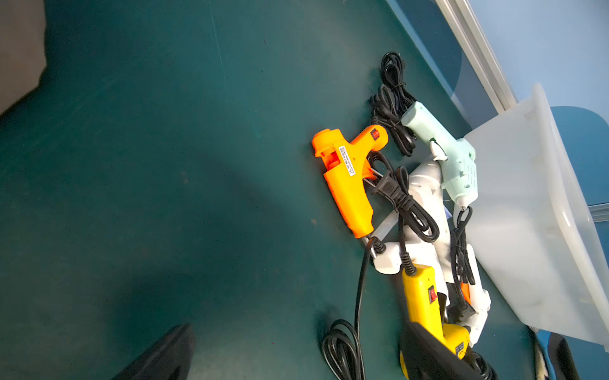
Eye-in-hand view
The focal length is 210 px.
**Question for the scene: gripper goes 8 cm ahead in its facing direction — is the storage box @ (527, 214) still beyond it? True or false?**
true

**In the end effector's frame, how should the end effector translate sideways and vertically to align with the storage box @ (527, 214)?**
The alignment correction needed for the storage box @ (527, 214) in gripper coordinates is 28.2 cm to the right and 4.5 cm down.

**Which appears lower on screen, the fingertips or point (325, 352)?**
Point (325, 352) is lower in the picture.

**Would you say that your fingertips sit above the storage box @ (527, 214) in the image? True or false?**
False.

